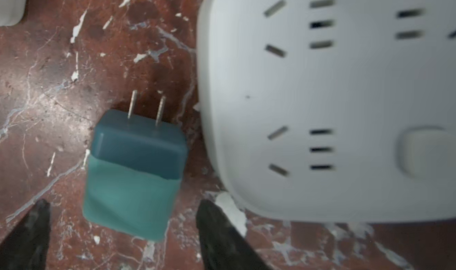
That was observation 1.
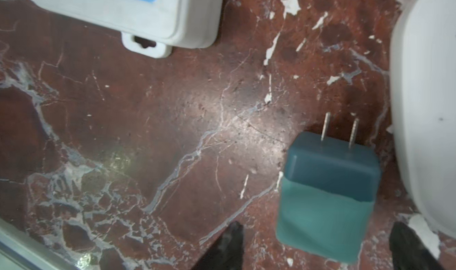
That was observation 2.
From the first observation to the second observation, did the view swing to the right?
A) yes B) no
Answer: B
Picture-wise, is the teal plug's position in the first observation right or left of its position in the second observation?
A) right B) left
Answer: B
